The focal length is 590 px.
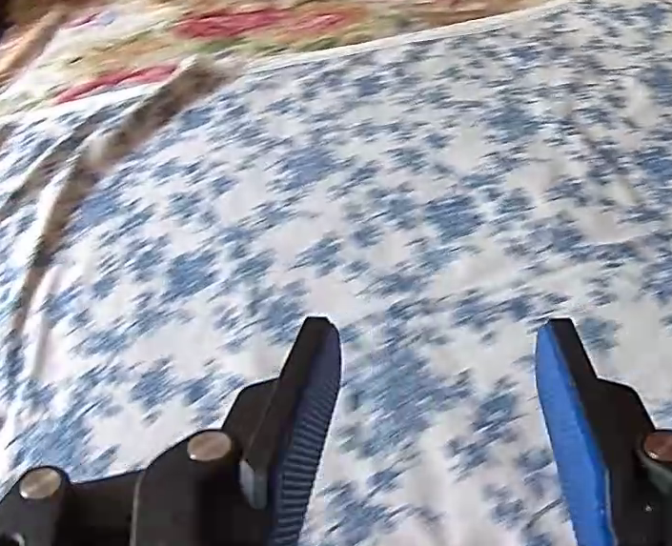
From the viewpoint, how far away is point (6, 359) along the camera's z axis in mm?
412

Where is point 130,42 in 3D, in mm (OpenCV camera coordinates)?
(-414, -424, 1023)

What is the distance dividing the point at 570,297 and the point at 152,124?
0.540 metres

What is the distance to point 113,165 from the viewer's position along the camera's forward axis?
634mm

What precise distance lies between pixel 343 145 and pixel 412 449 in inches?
15.08

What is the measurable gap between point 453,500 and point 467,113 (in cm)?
47.5

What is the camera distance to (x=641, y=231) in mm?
439

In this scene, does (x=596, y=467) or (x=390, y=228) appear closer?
(x=596, y=467)

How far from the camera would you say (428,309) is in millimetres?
409

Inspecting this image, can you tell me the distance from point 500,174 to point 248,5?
0.849 meters

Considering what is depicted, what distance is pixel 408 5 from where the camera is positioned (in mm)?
992

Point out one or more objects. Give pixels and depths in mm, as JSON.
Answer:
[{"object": "blue-flowered bedspread", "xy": [409, 199], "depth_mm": 522}]

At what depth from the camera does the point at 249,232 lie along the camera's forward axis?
20.16 inches

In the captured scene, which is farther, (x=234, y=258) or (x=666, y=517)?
(x=234, y=258)

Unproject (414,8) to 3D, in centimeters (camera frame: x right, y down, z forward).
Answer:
(13.2, -47.7, 97.5)

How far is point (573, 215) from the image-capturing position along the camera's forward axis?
1.528 feet

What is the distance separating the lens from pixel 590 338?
0.358m

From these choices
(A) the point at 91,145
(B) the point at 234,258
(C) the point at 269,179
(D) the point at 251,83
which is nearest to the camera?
(B) the point at 234,258
